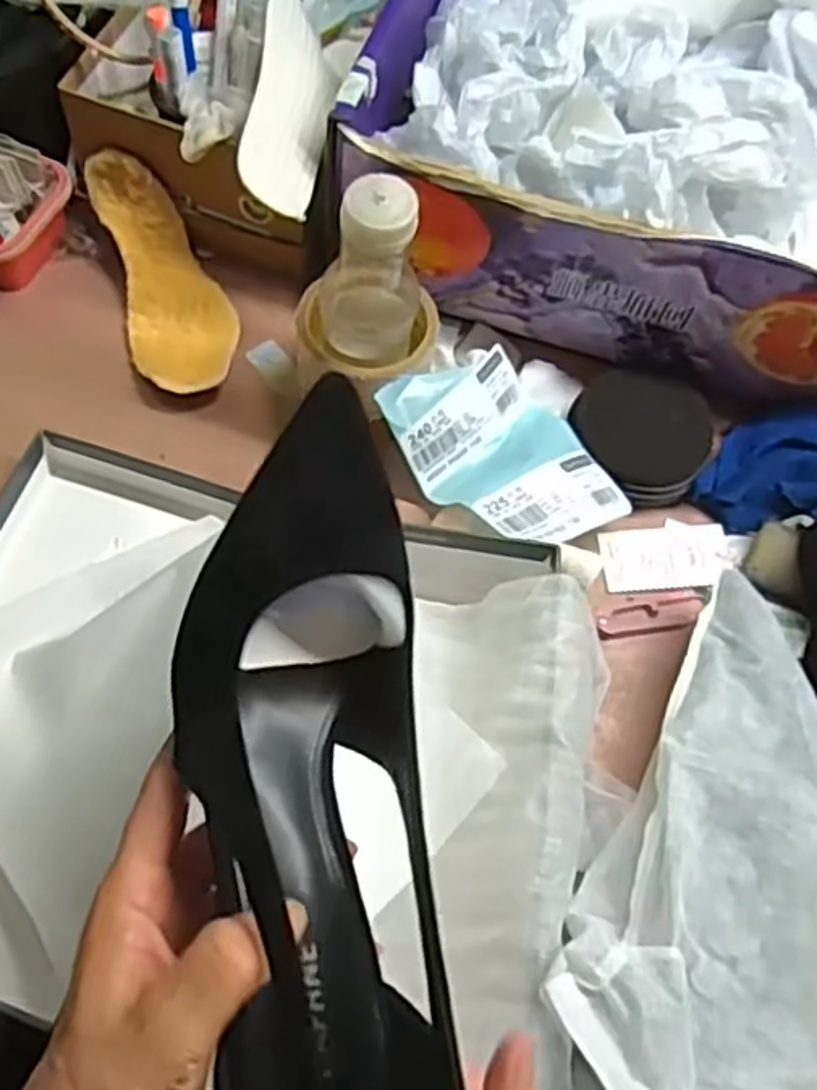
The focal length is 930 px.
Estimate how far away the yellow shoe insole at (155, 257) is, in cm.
66.7
